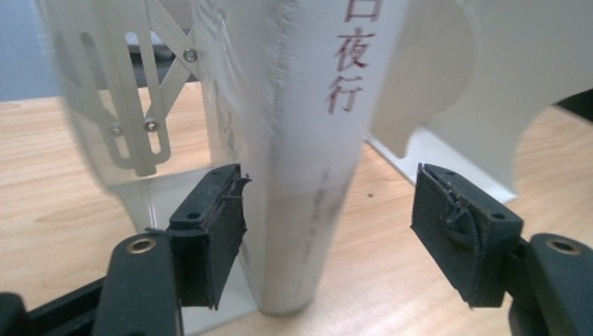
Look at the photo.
1. Can you see the book? Write 1 for yes and 0 for no.
1
